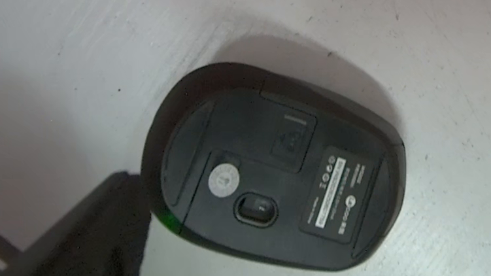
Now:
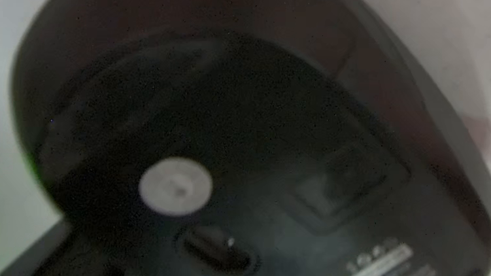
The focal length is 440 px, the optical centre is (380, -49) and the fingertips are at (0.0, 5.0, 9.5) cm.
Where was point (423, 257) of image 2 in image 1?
[353, 160]
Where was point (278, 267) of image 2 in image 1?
[287, 204]
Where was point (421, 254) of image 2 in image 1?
[350, 159]
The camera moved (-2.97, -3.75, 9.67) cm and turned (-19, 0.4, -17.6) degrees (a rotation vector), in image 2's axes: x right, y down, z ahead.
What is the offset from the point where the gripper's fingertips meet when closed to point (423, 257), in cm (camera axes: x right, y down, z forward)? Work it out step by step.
In image 1: (353, 160)
Lens distortion: small
Without the rotation = (353, 160) rotated by (19, -0.4, 17.6) degrees = (317, -14)
Shift in y = -14 - 257 = -271 px
Pixels from centre = -14 - (-49) = 35 px
Depth = (focal length * move down - pixels from centre * move ahead) / shift = (440 * (-3.75) - 35 * 9.67) / (-271) = (-1650 - 338.45) / (-271) = -1988.45 / (-271) = 7.3 cm
Right of the camera ~ 0.7 cm
Down from the camera ~ 4.8 cm
From the fingertips = (right, down, depth) - fingertips = (0.7, 4.8, 7.3) - (0.0, 5.0, 9.5) = (0.7, -0.2, -2.2) cm
If I closed now, would that point be between the fingertips? maybe
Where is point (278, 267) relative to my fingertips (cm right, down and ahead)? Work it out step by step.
In image 1: (287, 204)
Lens distortion: small
Without the rotation = (287, 204) rotated by (19, -0.4, 17.6) degrees = (250, 3)
Shift in y = 3 - 267 = -264 px
Pixels from centre = 3 - (-49) = 52 px
Depth = (focal length * move down - pixels from centre * move ahead) / shift = (440 * (-3.75) - 52 * 9.67) / (-264) = (-1650 - 502.84) / (-264) = -2152.84 / (-264) = 8.2 cm
Right of the camera ~ -1.9 cm
Down from the camera ~ 5.5 cm
From the fingertips = (right, down, depth) - fingertips = (-1.9, 5.5, 8.2) - (0.0, 5.0, 9.5) = (-1.9, 0.5, -1.3) cm
If I closed now, would that point be between the fingertips? yes
